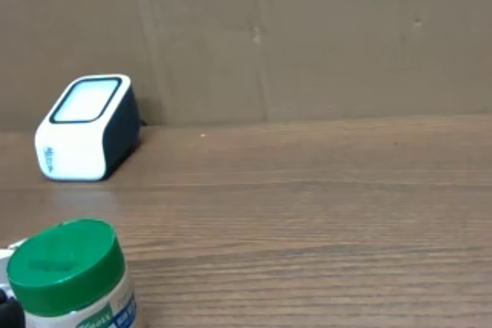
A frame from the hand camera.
I want a half-size crop that includes the green-lidded jar. Which half do I discard, left or right? right
If the items were numbered upward starting from the bottom of the picture, which of the white barcode scanner or the green-lidded jar gets the smaller number? the green-lidded jar
If the camera moved only as far as the white barcode scanner is away, would it still fall short of the green-lidded jar? no
Which side edge of the frame is the green-lidded jar farthest from: right or left? right
With a dark bar growing down from the image's top, would the white barcode scanner stay uncovered longer than the green-lidded jar? no
